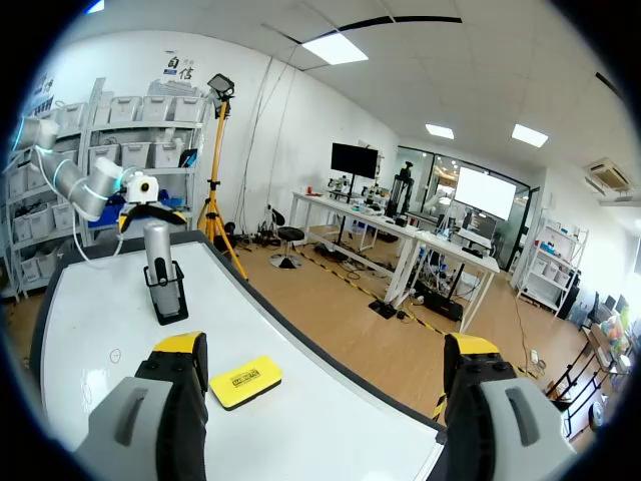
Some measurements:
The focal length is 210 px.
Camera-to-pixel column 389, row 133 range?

4.91 metres

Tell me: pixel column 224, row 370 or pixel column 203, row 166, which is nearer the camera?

Pixel column 224, row 370

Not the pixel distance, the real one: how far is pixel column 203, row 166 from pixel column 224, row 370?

2.43 metres

